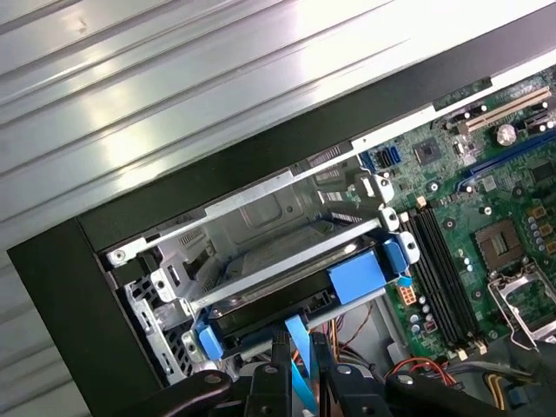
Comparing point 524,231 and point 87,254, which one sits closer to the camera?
point 87,254

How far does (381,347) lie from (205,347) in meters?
0.227

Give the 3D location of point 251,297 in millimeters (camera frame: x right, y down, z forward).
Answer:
(-14, 44, 181)

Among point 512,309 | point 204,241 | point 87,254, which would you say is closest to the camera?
point 87,254

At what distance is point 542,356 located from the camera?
0.987 ft

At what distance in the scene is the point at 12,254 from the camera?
152 millimetres

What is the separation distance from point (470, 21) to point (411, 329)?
30.7cm

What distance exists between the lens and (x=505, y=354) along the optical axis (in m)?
0.344

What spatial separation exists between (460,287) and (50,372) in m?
0.399

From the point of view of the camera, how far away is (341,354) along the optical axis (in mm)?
283

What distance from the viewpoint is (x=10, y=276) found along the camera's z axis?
0.321 metres

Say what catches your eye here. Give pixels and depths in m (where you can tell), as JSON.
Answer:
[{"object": "disk", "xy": [269, 310], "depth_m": 0.181}, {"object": "flat blue cable", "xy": [300, 337]}]

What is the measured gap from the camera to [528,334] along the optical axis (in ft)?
1.013

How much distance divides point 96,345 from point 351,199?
16.6 centimetres

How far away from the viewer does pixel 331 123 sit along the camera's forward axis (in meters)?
0.158

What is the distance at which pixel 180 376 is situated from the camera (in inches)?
6.45

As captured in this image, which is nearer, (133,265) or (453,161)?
(133,265)

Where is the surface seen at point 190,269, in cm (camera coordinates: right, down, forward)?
(-5.6, 3.6, 21.9)
